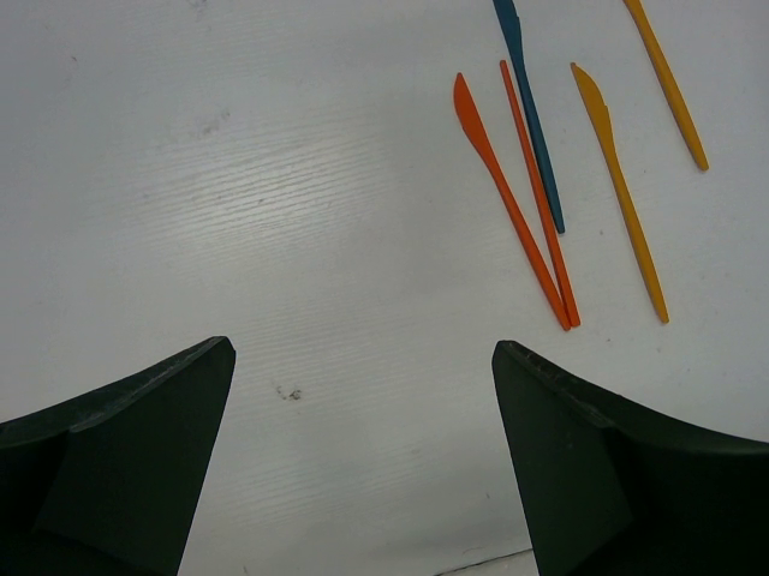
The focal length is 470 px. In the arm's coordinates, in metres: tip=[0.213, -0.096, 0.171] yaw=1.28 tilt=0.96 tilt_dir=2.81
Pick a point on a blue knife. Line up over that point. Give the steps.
Blue knife: at (530, 111)
Spot straight below the gripper: (357, 340)
Gap right in the image: about 0.115 m
Gap up in the image: about 0.154 m
Image right, in the arm's axes = (cos(yaw), sin(yaw)) = (cos(1.28), sin(1.28)) = (0.287, 0.958)
Image up, in the arm's axes = (-sin(yaw), cos(yaw)) = (-0.958, 0.287)
Move = gap right * image right + gap up * image up = 0.115 * (0.287, 0.958) + 0.154 * (-0.958, 0.287) = (-0.115, 0.154) m
New position = tip + move = (0.213, -0.096) + (-0.115, 0.154) = (0.098, 0.058) m
Length of the move = sqrt((-0.115)^2 + 0.154^2) = 0.192 m
Already lined up (within 0.02 m)? 0.192 >= 0.02, so no
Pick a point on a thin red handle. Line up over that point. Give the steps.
Thin red handle: at (537, 192)
Spot straight below the gripper: (357, 340)
Gap right in the image: about 0.119 m
Gap up in the image: about 0.099 m
Image right, in the arm's axes = (cos(yaw), sin(yaw)) = (cos(1.28), sin(1.28)) = (0.287, 0.958)
Image up, in the arm's axes = (-sin(yaw), cos(yaw)) = (-0.958, 0.287)
Move = gap right * image right + gap up * image up = 0.119 * (0.287, 0.958) + 0.099 * (-0.958, 0.287) = (-0.061, 0.142) m
New position = tip + move = (0.213, -0.096) + (-0.061, 0.142) = (0.152, 0.046) m
Length of the move = sqrt((-0.061)^2 + 0.142^2) = 0.155 m
Already lined up (within 0.02 m)? 0.155 >= 0.02, so no
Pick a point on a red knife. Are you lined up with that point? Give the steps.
Red knife: at (506, 195)
Spot straight below the gripper: (357, 340)
Gap right in the image: about 0.097 m
Gap up in the image: about 0.097 m
Image right, in the arm's axes = (cos(yaw), sin(yaw)) = (cos(1.28), sin(1.28)) = (0.287, 0.958)
Image up, in the arm's axes = (-sin(yaw), cos(yaw)) = (-0.958, 0.287)
Move = gap right * image right + gap up * image up = 0.097 * (0.287, 0.958) + 0.097 * (-0.958, 0.287) = (-0.065, 0.121) m
New position = tip + move = (0.213, -0.096) + (-0.065, 0.121) = (0.148, 0.025) m
Length of the move = sqrt((-0.065)^2 + 0.121^2) = 0.137 m
Lined up (within 0.02 m)? 0.137 >= 0.02, so no
